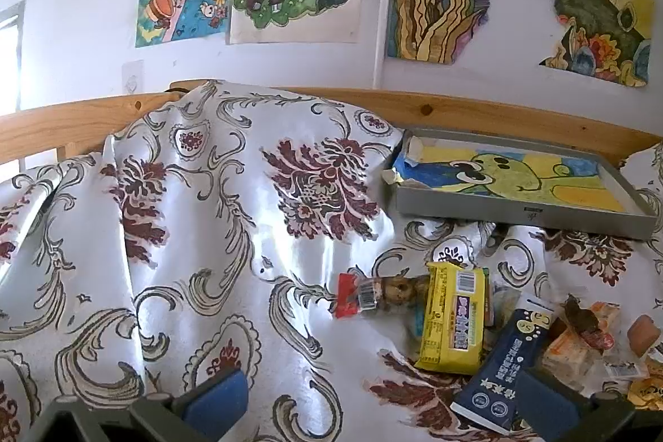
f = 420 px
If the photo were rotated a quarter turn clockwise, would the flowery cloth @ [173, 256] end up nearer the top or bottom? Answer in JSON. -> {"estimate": "top"}
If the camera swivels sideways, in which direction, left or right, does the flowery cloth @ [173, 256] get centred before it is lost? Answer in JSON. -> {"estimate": "left"}
